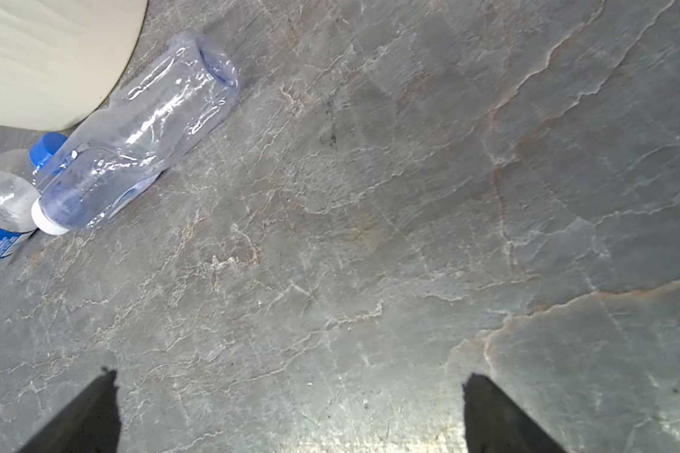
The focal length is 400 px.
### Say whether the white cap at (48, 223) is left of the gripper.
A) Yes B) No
A)

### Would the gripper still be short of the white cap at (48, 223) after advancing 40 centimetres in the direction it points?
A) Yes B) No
B)

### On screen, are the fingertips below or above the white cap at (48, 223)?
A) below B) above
A)

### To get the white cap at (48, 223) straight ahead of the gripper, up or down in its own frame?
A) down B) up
A)

